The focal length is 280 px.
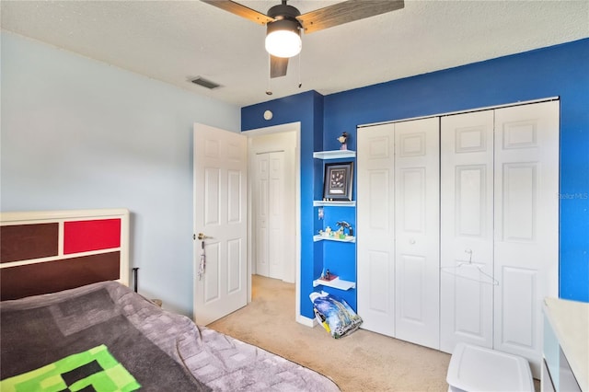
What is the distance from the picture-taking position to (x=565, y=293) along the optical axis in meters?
2.02

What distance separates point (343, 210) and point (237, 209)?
1222 millimetres

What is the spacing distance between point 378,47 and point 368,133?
2.94 ft

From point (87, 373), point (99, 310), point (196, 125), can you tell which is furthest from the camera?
point (196, 125)

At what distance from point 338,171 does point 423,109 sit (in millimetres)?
990

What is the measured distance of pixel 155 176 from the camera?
2.64m

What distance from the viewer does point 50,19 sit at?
5.66 ft

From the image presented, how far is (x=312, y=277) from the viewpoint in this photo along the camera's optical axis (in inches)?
118

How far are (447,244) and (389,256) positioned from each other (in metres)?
0.52

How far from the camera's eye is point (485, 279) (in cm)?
228

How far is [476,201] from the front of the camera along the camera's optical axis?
2.31 m

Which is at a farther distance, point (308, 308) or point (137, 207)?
point (308, 308)

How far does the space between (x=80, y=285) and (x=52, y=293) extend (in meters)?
0.16

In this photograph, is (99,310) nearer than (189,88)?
Yes

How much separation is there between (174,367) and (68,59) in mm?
2290

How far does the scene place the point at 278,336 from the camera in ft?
8.96

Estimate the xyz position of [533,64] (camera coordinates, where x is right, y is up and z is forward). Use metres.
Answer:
(1.80, 0.99, 2.12)

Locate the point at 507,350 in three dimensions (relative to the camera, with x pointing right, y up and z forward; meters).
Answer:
(1.66, -1.20, 2.20)

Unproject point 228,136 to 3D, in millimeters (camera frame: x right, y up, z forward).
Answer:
(-738, 665, 3154)

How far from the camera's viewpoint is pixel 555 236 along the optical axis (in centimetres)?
204

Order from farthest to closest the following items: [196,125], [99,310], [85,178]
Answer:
[196,125], [85,178], [99,310]

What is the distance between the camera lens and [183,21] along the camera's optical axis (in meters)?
1.74

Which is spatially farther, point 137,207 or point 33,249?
point 137,207
